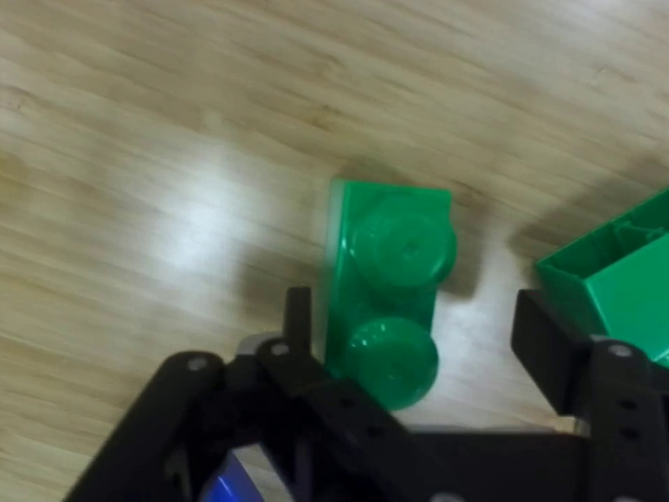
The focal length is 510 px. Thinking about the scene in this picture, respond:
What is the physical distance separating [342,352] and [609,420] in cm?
7.3

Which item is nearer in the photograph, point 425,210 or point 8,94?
point 425,210

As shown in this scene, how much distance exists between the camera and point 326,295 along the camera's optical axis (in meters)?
0.18

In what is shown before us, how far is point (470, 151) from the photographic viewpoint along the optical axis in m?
0.18

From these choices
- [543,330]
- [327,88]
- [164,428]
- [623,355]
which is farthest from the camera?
[327,88]

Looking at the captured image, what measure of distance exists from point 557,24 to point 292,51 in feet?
0.30

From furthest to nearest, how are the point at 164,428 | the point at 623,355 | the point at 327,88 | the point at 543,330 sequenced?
the point at 327,88, the point at 543,330, the point at 623,355, the point at 164,428

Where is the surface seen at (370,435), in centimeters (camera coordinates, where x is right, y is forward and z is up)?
(0.6, 8.6, -3.1)

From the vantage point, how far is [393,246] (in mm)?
131

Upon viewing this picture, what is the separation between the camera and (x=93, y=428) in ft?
0.61

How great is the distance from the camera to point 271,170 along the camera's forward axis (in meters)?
0.18

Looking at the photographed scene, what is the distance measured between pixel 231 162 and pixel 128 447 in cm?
10.9

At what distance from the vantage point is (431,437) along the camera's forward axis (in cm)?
9.3

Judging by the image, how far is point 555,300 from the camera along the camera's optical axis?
0.19 metres

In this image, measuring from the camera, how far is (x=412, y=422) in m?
0.20

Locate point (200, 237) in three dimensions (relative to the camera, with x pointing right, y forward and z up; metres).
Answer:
(-0.047, 0.178, 0.005)

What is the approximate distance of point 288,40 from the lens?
169 mm

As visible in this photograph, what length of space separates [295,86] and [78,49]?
0.07m

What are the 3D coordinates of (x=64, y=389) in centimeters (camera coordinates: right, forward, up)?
(-9.8, 18.4, -5.0)

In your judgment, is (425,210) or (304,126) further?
(304,126)

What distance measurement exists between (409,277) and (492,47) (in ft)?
0.31

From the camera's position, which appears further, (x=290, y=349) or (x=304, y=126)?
(x=304, y=126)

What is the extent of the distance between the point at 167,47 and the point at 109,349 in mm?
107
